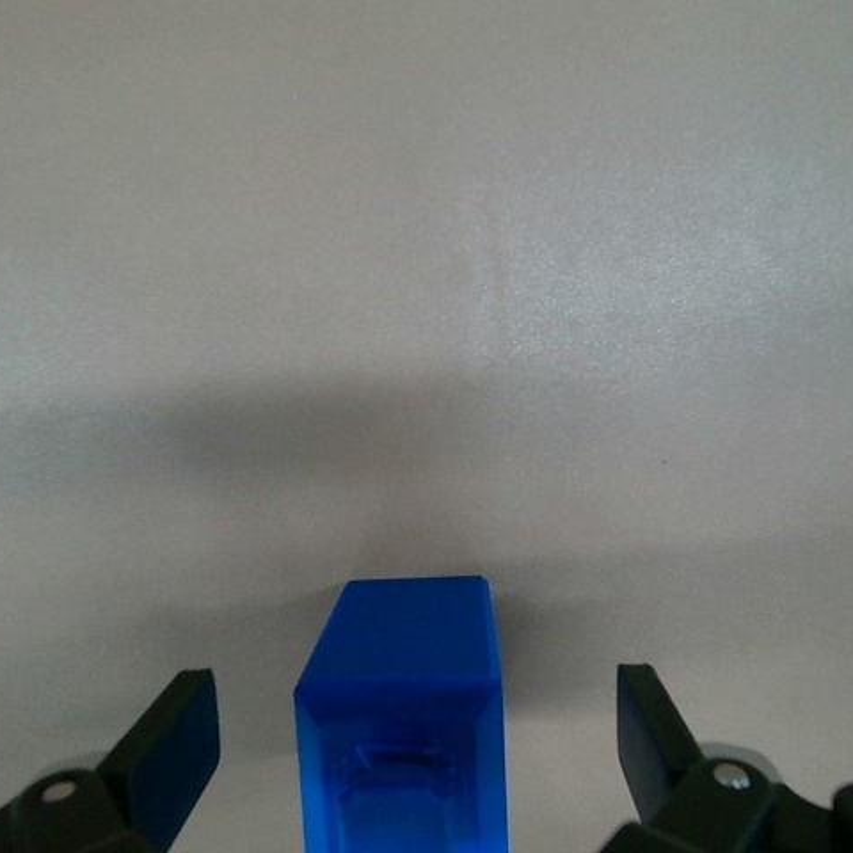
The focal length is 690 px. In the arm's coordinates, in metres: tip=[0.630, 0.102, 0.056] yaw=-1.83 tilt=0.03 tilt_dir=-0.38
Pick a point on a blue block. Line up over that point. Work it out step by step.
Blue block: at (397, 697)
Going straight down, the gripper lands at: (423, 662)
Offset right in the picture ≈ -0.005 m
Offset up in the picture ≈ -0.003 m
Picture right, in the arm's axes = (cos(yaw), sin(yaw)) = (cos(-1.83), sin(-1.83)) = (-0.256, -0.967)
Picture up, in the arm's axes = (-sin(yaw), cos(yaw)) = (0.967, -0.256)
Move = offset right * picture right + offset up * picture up = -0.005 * (-0.256, -0.967) + (-0.003) * (0.967, -0.256) = (-0.002, 0.006) m
New position = tip + move = (0.630, 0.102) + (-0.002, 0.006) = (0.628, 0.108) m
Length of the move = sqrt((-0.002)^2 + 0.006^2) = 0.006 m
Lined up before moving (within 0.02 m)? 0.006 < 0.02, so yes
